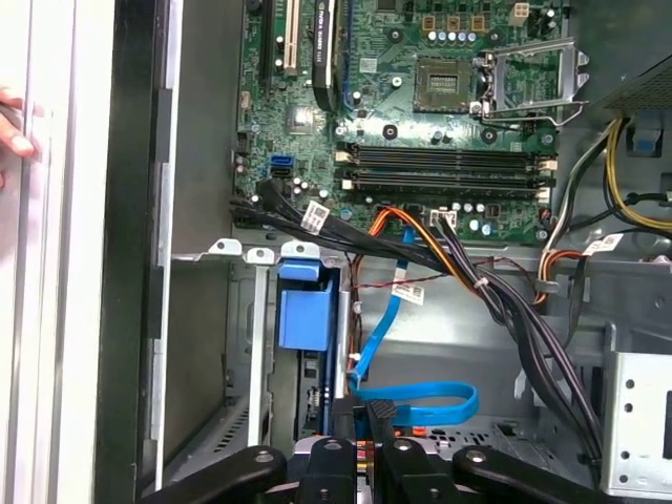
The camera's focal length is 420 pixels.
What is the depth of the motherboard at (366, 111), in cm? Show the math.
Physical size ≈ 24.2 cm
Endpoints: (239, 103), (554, 125)
Size in the image = √((554 - 239)² + (125 - 103)²) = 316 px
Distance = focal length · physical size / size in the image = 420 · 24.2 / 316 = 32.2 cm
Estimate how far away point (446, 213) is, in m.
0.30
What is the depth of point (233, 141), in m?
0.32
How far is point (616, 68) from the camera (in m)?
0.25
